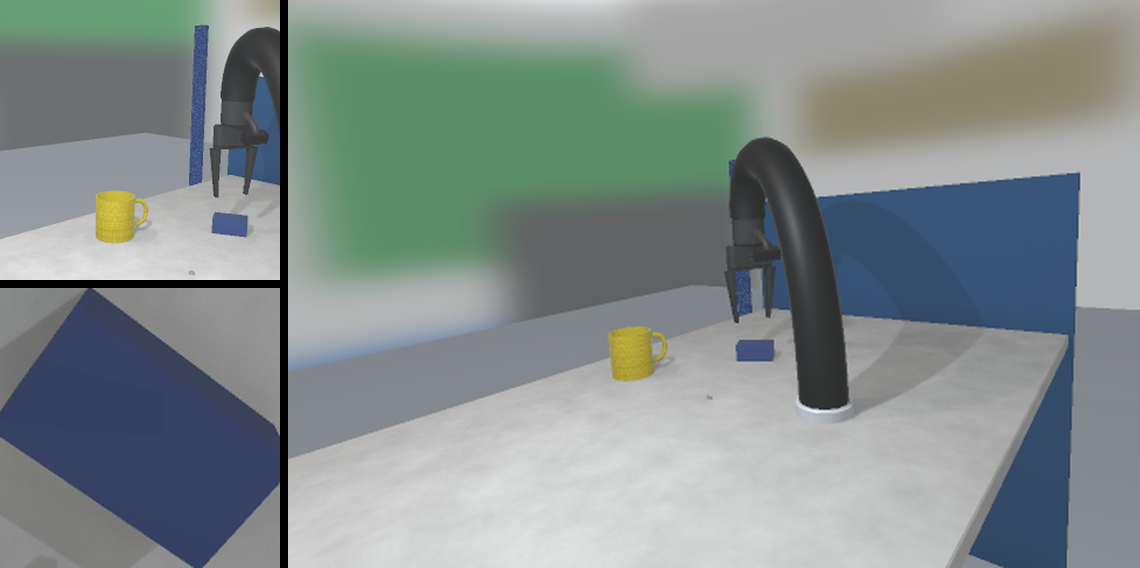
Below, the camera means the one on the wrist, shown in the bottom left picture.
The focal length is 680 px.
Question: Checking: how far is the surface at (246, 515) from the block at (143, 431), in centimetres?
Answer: 4.2 centimetres

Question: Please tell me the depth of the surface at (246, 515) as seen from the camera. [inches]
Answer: 8.3 inches

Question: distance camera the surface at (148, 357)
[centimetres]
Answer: 19.6 centimetres

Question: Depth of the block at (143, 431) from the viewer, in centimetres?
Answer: 20.3 centimetres

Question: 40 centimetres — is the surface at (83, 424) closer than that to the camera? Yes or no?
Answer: yes

